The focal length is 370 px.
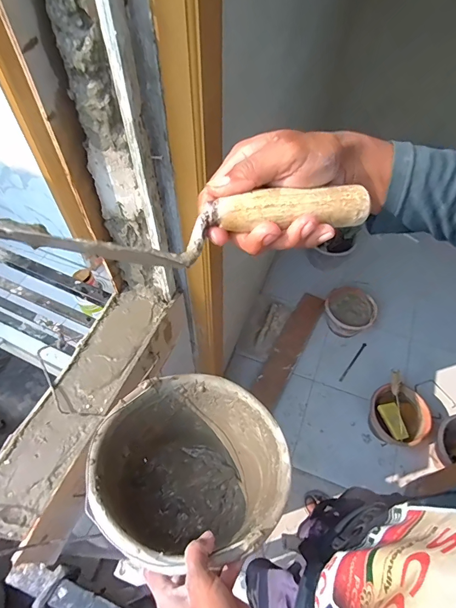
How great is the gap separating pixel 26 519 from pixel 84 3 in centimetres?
63.9

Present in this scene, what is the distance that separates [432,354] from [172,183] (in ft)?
5.41

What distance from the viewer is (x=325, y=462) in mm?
1497

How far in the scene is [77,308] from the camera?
138.3cm

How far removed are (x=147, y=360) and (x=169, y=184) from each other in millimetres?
327

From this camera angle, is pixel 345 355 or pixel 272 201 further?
pixel 345 355

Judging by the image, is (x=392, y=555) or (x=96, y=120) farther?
(x=96, y=120)

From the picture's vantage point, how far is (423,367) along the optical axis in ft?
5.81

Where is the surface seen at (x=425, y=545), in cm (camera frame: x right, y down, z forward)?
(14.7, 18.0, 27.9)

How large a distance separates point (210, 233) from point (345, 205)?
111mm

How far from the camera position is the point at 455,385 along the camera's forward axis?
1680 mm

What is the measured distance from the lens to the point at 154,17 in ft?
1.32

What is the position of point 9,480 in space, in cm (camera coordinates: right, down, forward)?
(-32.4, 26.2, 55.3)

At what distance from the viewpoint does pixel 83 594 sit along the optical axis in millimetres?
596

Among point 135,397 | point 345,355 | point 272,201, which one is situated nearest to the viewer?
point 272,201

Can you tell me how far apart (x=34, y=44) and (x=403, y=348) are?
1814 millimetres

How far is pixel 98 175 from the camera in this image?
0.55m

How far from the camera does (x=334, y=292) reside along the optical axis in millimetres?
1855

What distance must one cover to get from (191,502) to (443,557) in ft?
1.29

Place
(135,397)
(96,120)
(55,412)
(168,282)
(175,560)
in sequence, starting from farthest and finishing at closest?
(168,282) → (55,412) → (135,397) → (96,120) → (175,560)

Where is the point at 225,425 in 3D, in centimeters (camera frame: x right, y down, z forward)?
(-0.4, 19.8, 60.6)

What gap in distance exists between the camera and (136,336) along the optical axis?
698mm
